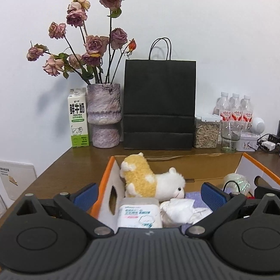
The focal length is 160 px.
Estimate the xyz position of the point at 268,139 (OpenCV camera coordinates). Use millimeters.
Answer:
(658, -8, 631)

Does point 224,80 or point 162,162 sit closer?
point 162,162

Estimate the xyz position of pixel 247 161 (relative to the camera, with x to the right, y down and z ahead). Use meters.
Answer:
(0.263, 0.052, 0.329)

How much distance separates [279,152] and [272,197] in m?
0.704

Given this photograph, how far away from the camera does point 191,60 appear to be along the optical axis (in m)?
0.589

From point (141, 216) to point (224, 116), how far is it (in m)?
0.555

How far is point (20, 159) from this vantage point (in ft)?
2.577

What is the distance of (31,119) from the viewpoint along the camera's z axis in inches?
27.87

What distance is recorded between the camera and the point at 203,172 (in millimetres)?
367

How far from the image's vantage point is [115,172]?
32.0 centimetres

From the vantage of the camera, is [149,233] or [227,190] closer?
[149,233]

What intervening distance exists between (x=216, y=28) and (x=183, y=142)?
536mm

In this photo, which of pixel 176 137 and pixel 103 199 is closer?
pixel 103 199

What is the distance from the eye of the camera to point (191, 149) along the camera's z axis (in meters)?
0.579

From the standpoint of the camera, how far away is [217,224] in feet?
0.196

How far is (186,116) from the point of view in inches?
21.67

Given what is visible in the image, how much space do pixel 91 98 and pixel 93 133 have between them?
0.456 feet
